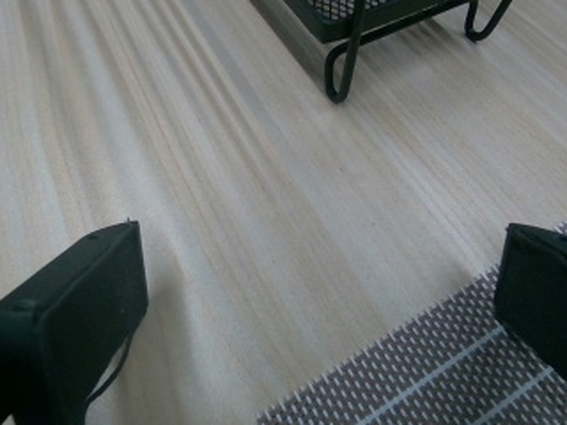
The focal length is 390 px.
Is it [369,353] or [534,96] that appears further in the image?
[534,96]

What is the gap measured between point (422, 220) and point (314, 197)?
0.031 metres

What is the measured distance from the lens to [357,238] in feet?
0.351

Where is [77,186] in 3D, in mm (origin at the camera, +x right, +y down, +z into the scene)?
(-62, -8, 115)

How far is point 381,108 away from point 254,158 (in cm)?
4.7

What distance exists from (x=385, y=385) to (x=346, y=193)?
52mm

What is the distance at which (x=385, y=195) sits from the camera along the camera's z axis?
0.372ft

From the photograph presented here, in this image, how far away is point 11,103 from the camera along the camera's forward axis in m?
0.131

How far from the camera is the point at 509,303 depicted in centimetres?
8.5

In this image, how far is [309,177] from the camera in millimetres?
117

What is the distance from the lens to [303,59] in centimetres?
14.0

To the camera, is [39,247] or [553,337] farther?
[39,247]

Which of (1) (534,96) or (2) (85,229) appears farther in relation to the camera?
(1) (534,96)

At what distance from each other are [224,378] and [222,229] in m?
0.039

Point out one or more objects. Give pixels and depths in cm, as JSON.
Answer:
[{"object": "mat", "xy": [442, 372], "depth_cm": 9.1}]

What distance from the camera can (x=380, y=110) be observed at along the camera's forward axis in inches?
5.07

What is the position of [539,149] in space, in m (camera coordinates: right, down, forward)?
(0.081, -0.020, 0.121)

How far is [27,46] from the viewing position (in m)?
0.144
